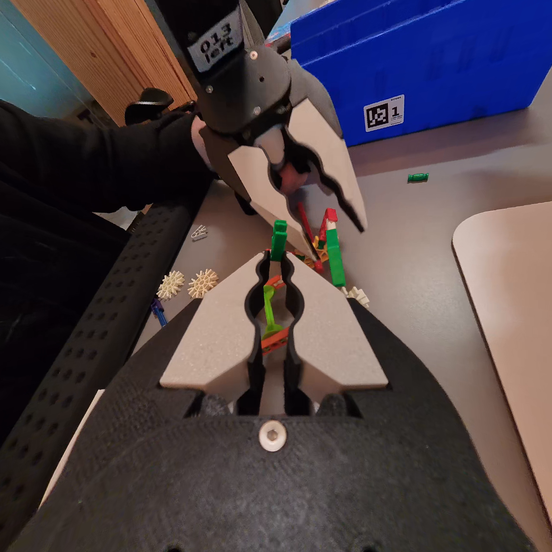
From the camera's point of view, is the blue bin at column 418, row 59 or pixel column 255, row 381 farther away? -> The blue bin at column 418, row 59
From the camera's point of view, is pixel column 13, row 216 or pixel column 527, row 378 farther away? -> Pixel column 13, row 216
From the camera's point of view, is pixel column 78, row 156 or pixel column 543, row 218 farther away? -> Pixel column 78, row 156
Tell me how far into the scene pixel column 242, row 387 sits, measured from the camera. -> 7.2 centimeters
